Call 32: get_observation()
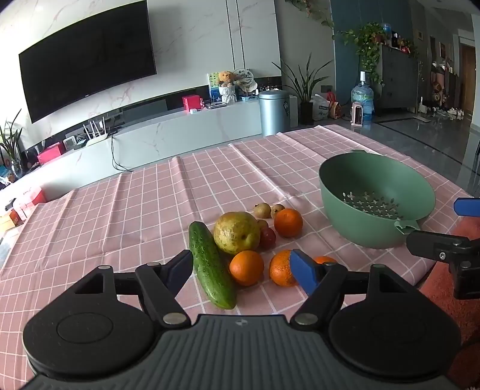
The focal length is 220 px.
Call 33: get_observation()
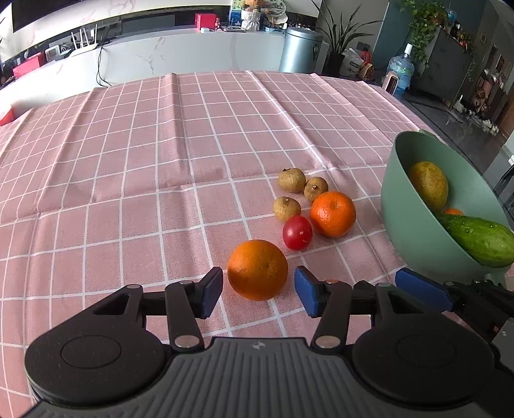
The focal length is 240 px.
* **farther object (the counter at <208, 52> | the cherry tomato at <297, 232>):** The counter
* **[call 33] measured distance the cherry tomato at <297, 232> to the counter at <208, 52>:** 158 cm
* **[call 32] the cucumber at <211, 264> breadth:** 4 cm
